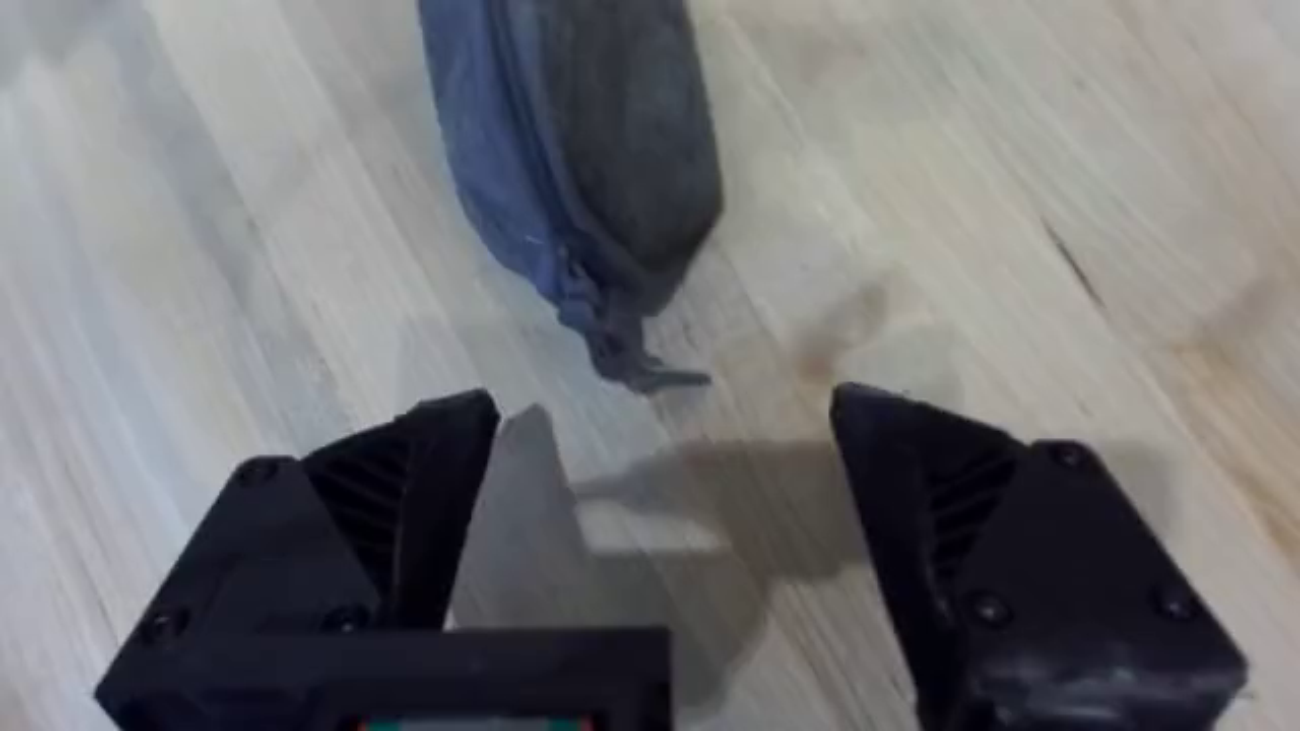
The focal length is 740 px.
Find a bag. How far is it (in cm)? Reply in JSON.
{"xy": [571, 100], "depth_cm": 17.1}
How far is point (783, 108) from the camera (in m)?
0.25
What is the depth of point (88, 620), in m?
0.26
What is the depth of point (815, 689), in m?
0.23
